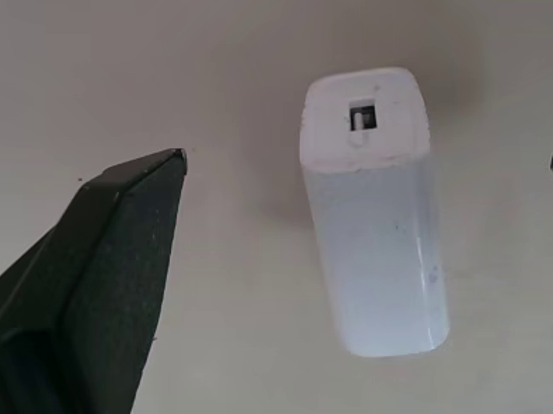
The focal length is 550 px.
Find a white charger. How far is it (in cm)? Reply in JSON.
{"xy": [374, 211], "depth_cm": 9.1}
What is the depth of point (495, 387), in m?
0.135
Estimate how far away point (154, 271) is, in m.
0.088
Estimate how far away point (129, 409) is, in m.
0.074
